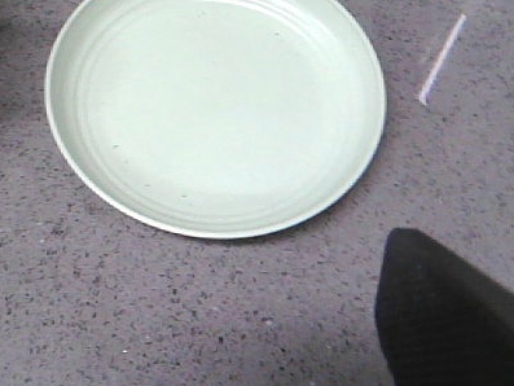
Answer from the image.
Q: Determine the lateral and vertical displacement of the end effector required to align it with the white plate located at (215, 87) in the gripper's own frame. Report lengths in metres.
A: Aligning the claw with the white plate located at (215, 87) in the gripper frame takes 0.028 metres right and 0.056 metres down.
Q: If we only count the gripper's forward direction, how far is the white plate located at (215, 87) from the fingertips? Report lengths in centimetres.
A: Roughly 27.4 centimetres.
